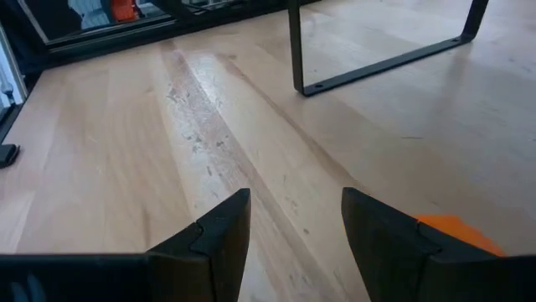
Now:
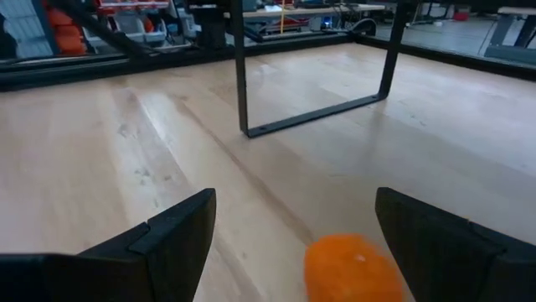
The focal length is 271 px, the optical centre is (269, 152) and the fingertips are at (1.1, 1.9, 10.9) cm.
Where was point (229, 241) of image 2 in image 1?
[287, 212]
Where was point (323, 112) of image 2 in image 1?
[391, 63]
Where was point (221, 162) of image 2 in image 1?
[275, 125]
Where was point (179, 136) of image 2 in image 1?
[229, 98]
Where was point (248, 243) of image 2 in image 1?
[308, 216]
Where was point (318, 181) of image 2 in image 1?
[387, 145]
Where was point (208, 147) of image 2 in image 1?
[261, 108]
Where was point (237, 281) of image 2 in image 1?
[298, 259]
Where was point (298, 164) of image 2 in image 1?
[362, 126]
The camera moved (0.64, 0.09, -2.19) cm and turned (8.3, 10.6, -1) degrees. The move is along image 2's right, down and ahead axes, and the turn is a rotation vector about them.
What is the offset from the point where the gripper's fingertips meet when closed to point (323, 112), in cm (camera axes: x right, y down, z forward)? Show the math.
Same point in image 1: (391, 63)
Lens distortion: small
Corrected for the turn = (391, 63) rotated by (-8.3, -10.6, 1) degrees = (333, 110)
Parallax in x = 333 - 323 = 10 px
Pixels from centre = 333 - 269 = 64 px
Depth = (focal length * move right - pixels from centre * move ahead) / parallax = (271 * 0.64 - 64 * (-2.19)) / 10 = (173.44 - (-140.16)) / 10 = 313.6 / 10 = 31.4 cm
Right of the camera = (x - centre x) * depth / focal length = (323 - 269) * 31.4 / 271 = 6.3 cm
Down from the camera = (y - centre y) * depth / focal length = (112 - 152) * 31.4 / 271 = -4.6 cm
From the fingertips = (right, down, depth) - fingertips = (6.3, -4.6, 31.4) - (1.1, 1.9, 10.9) = (5.2, -6.5, 20.5) cm
Between the fingers? no
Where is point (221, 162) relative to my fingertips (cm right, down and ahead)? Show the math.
Same point in image 1: (275, 125)
Lens distortion: small
Corrected for the turn = (275, 125) rotated by (-8.3, -10.6, 1) degrees = (225, 164)
Parallax in x = 225 - 221 = 4 px, too small to triangulate
Estimated depth ~ 23.0 cm
Right of the camera = (x - centre x) * depth / focal length = (221 - 269) * 23.0 / 271 = -4.1 cm
Down from the camera = (y - centre y) * depth / focal length = (162 - 152) * 23.0 / 271 = 0.8 cm
From the fingertips = (right, down, depth) - fingertips = (-4.1, 0.8, 23.0) - (1.1, 1.9, 10.9) = (-5.2, -1.1, 12.1) cm
Between the fingers? no
